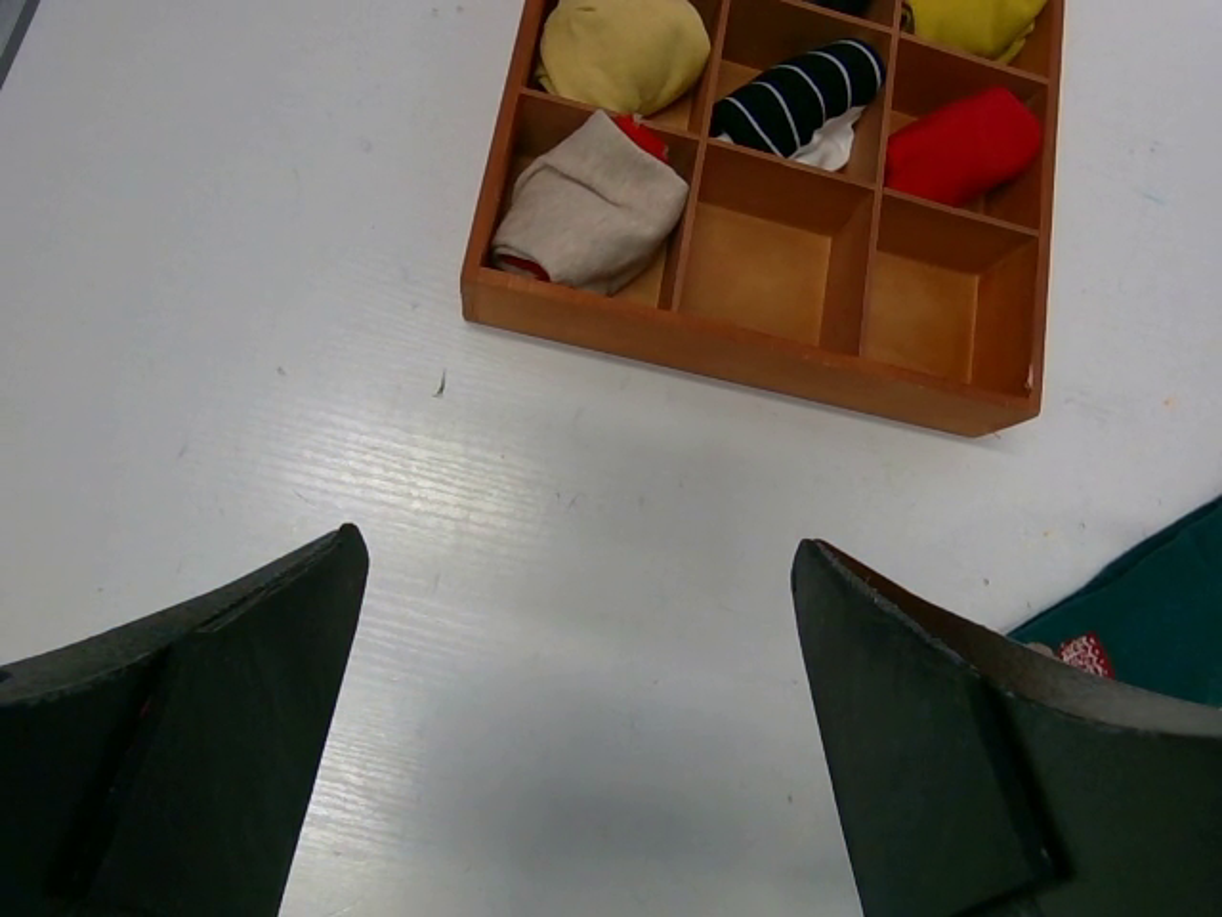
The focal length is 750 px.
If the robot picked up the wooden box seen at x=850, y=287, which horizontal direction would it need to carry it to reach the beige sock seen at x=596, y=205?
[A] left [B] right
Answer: A
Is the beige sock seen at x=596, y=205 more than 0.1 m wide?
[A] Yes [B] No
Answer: B
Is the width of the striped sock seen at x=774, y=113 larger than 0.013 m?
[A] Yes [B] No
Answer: A
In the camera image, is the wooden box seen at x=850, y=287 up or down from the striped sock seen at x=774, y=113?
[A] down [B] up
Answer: A
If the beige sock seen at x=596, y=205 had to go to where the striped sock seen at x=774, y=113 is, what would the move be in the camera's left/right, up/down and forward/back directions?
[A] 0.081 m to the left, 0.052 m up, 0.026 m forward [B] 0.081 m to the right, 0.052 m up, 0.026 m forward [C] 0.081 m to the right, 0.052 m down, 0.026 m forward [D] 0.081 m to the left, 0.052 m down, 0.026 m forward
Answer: B
